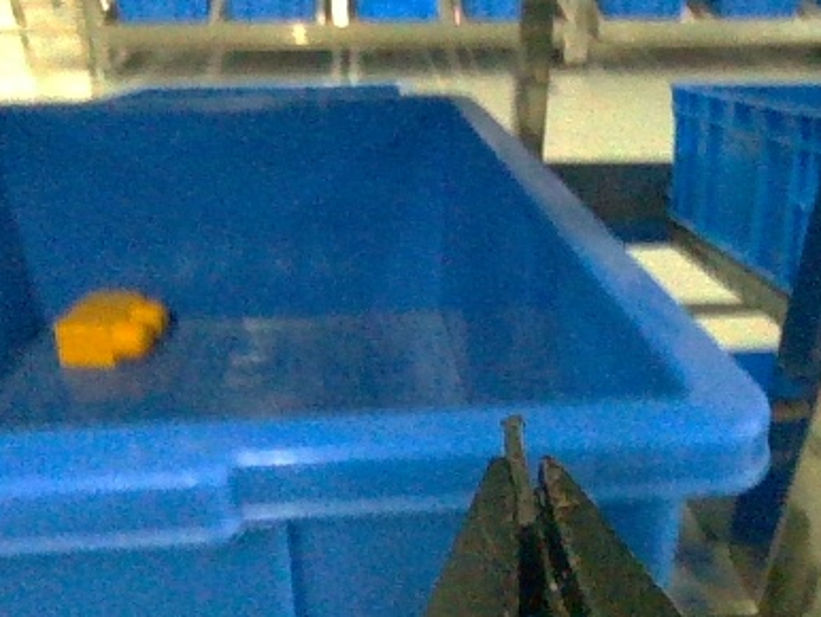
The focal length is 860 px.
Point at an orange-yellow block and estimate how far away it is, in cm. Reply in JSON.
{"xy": [111, 328], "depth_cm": 57.7}
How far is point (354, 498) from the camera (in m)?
0.181
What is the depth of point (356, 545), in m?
0.193
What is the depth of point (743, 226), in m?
0.849
